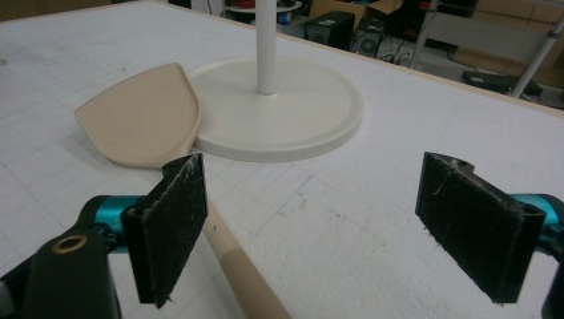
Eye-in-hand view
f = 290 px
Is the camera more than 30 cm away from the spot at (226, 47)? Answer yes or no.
yes
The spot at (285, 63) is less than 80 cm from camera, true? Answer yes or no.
yes
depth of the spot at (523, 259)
It's 6.3 cm away.
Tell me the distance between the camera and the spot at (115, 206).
About 7.7 cm from the camera.
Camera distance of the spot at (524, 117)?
About 31.0 cm from the camera.
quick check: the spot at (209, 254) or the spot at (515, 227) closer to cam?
The spot at (515, 227) is closer to the camera.
